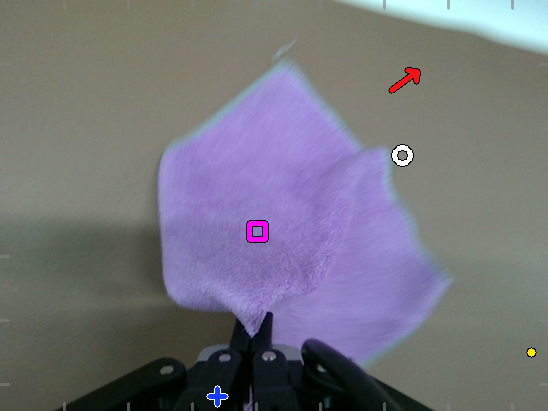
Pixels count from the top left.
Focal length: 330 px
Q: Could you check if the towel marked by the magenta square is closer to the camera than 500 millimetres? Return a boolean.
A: True
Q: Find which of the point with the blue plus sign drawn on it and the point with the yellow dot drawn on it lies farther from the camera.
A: The point with the yellow dot drawn on it, by depth.
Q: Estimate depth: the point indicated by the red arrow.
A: 264 millimetres from the camera.
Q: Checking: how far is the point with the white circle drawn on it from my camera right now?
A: The camera is 250 millimetres from the point with the white circle drawn on it.
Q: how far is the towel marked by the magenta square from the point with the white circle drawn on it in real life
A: Approximately 130 millimetres.
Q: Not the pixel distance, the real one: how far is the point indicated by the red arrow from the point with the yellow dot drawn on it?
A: Around 231 millimetres.
